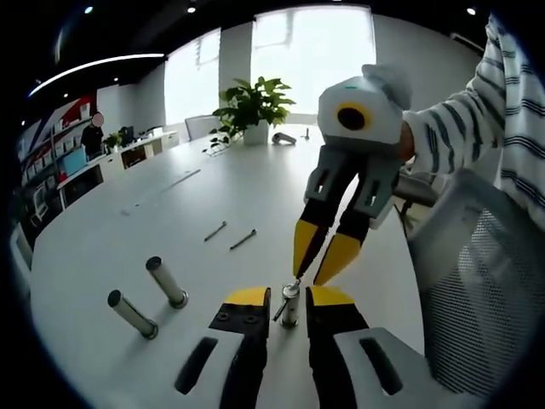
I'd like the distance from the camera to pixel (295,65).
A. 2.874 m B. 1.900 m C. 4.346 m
B
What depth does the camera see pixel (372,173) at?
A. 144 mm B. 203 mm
A
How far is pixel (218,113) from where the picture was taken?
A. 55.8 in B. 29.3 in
B
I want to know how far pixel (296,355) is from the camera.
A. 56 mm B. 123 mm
B
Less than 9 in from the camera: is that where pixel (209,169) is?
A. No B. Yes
A
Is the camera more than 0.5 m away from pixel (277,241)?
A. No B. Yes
A
